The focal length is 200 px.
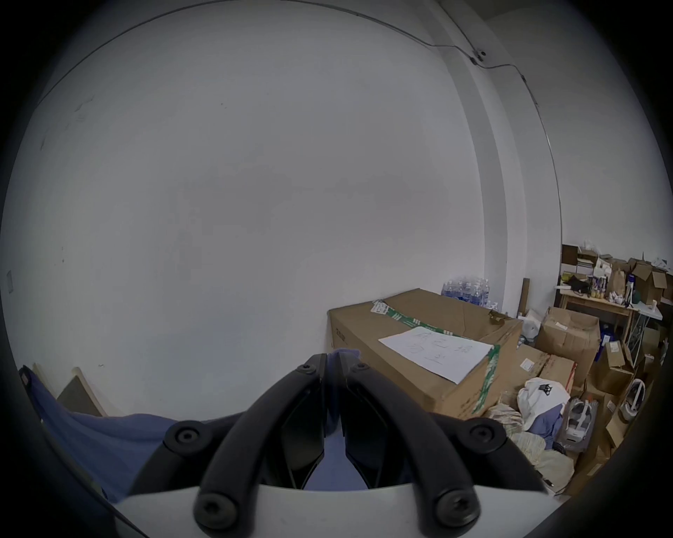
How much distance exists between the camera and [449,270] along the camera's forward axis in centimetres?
113.2

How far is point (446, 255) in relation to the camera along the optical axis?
1101 mm

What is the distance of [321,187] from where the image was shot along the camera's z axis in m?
0.775

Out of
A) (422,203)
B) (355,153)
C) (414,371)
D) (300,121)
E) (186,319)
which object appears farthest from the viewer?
(422,203)

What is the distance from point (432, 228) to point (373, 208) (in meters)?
0.405

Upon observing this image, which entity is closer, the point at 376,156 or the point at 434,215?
the point at 376,156

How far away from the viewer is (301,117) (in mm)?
682

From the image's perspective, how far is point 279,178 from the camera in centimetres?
69.7

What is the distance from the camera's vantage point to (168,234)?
547mm

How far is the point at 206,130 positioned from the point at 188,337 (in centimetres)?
81.8

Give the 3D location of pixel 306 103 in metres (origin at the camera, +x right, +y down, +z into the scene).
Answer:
(-0.133, -0.734, 0.677)

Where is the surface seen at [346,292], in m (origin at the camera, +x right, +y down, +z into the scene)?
(0.046, 0.105, 0.902)

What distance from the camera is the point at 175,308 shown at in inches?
23.23

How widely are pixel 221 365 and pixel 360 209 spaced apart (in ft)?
3.025

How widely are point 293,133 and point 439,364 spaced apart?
3.071 ft

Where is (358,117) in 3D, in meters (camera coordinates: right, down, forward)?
(0.104, -0.743, 0.784)

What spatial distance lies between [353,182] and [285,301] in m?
0.593

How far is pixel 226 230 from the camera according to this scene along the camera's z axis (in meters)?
0.649

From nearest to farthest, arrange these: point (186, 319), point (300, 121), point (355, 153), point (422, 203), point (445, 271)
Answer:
point (186, 319)
point (300, 121)
point (355, 153)
point (422, 203)
point (445, 271)

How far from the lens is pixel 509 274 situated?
99.3 cm

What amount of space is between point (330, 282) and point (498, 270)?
109.6 cm

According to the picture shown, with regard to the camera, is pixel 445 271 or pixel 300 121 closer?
pixel 300 121

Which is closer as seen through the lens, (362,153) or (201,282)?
(201,282)
